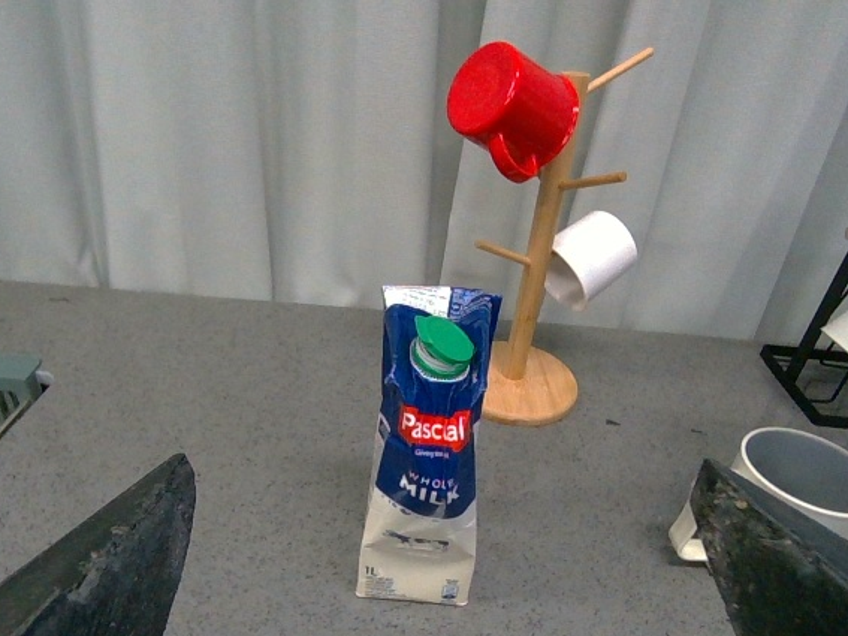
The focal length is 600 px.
the cup at (802, 472) ahead of fingertips along the tool axis = 24.8 cm
left or right from the gripper to the cup at (802, 472) = right
